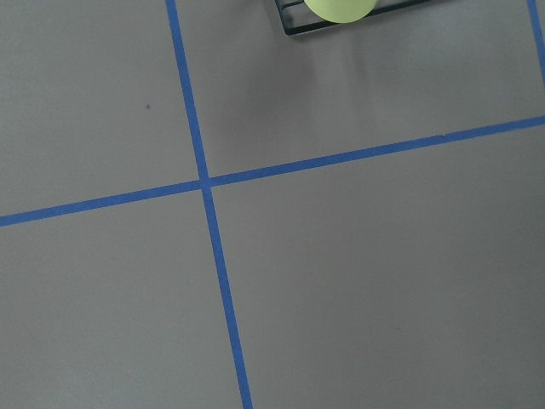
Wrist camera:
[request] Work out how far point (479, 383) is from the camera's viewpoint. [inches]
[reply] 17.2 inches
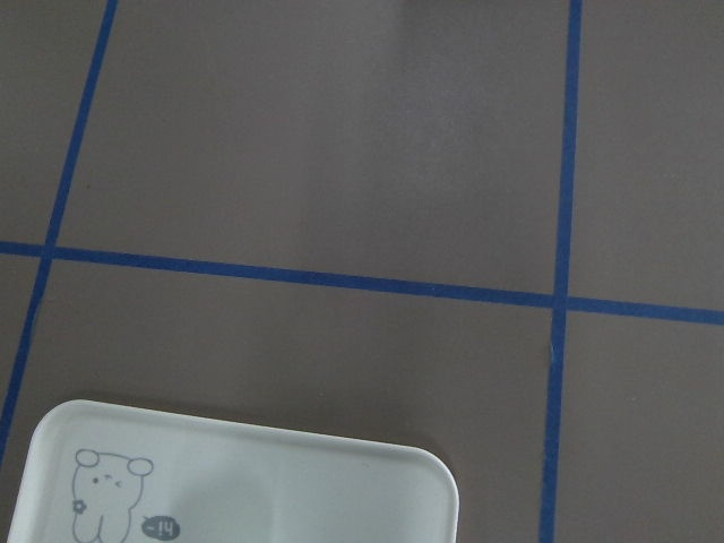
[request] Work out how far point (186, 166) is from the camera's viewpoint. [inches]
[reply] 16.9 inches
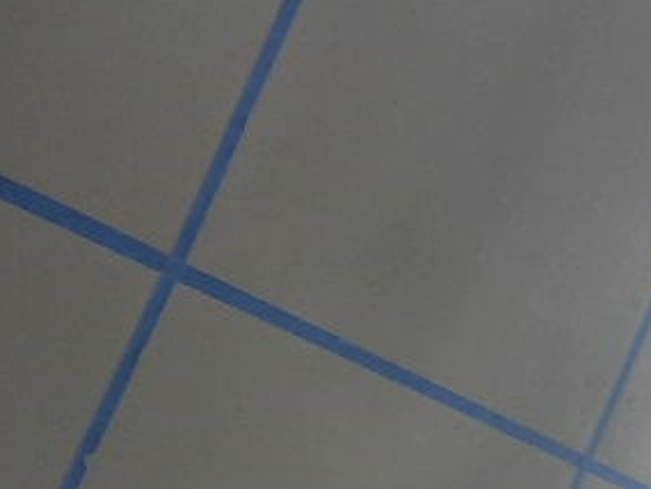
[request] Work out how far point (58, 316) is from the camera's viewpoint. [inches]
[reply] 19.9 inches
